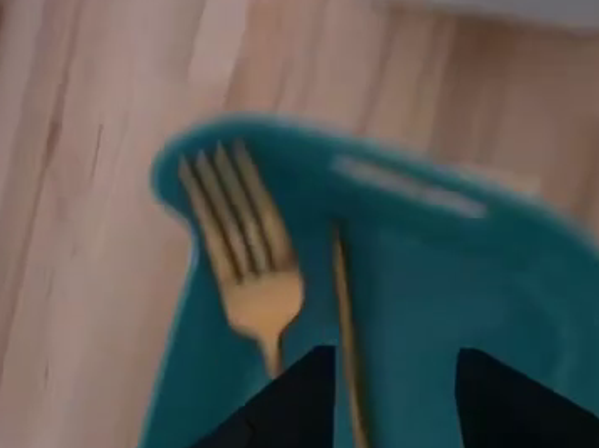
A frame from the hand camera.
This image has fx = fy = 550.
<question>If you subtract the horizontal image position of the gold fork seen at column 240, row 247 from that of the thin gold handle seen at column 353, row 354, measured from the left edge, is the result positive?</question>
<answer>yes</answer>
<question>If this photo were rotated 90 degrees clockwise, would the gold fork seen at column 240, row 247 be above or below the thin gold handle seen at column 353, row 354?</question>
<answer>above</answer>
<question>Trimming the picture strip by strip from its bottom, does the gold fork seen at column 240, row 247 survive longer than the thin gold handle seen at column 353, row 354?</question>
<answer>yes</answer>
